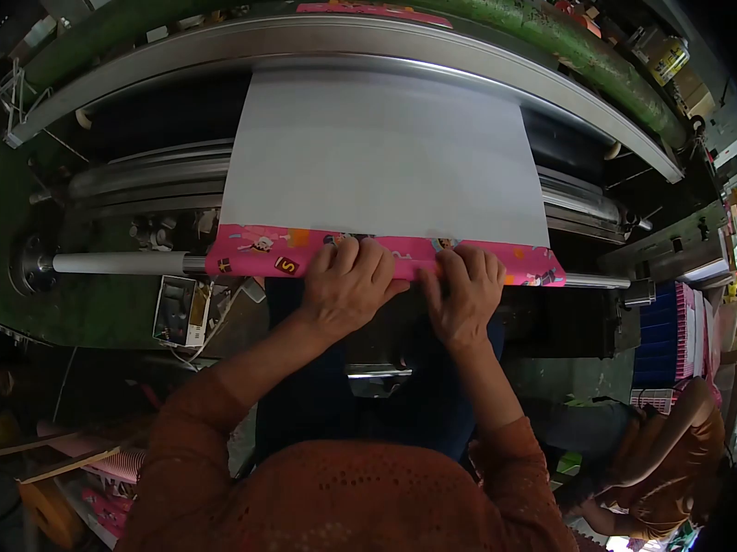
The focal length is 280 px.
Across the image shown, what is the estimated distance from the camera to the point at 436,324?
312 mm

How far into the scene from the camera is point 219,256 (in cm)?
27.8

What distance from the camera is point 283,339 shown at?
0.298m

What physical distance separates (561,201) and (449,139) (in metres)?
0.226

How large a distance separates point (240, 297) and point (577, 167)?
3.404 ft

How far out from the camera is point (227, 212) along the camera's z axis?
307 millimetres

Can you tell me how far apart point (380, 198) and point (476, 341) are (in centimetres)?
20.6

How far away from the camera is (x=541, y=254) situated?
1.190ft

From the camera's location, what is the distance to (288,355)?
29.6 centimetres

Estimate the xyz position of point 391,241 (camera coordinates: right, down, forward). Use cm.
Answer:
(2.8, -4.1, 33.5)

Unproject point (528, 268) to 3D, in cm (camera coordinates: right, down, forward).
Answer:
(21.8, -1.1, 34.0)

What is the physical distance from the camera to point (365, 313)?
11.59 inches

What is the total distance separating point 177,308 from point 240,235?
2.074ft

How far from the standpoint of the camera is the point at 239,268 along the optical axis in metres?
0.278

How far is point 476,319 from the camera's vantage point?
29.5 centimetres

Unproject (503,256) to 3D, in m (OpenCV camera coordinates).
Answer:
(0.182, -0.027, 0.350)
